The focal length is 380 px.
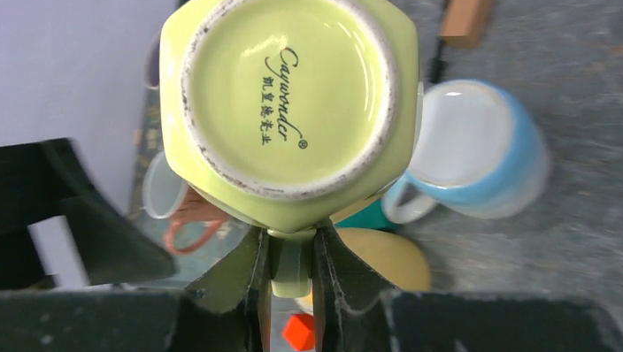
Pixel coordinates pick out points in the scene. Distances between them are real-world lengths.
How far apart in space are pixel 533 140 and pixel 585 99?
86 millimetres

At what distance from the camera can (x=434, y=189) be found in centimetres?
24.9

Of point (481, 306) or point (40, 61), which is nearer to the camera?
point (481, 306)

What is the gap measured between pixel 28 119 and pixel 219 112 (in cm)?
69.6

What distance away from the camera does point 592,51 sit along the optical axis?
289 mm

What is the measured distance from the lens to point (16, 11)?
0.56 metres

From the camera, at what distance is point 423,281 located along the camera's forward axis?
0.31 meters

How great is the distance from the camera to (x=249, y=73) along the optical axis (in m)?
0.08

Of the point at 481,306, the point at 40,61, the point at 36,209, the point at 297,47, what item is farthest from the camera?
the point at 40,61

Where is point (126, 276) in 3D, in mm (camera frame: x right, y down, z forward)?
(-116, 63, 233)

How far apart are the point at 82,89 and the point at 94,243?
53.5 centimetres

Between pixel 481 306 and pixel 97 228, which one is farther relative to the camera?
pixel 97 228

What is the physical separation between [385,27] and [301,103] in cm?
2.7

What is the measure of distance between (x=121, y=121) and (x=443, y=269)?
2.118 feet

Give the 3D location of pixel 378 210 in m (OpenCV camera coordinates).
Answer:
(0.059, 0.031, 0.340)

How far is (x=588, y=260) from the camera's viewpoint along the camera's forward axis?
0.26 meters

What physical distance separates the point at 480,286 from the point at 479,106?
0.14m

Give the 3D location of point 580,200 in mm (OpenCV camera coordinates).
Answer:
(188, 17, 272)

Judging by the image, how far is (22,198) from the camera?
22.2cm

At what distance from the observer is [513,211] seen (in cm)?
28.8

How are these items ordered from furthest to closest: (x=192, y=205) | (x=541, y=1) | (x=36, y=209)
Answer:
(x=192, y=205) → (x=541, y=1) → (x=36, y=209)

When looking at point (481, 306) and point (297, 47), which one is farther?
point (297, 47)

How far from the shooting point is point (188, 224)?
21.60 inches
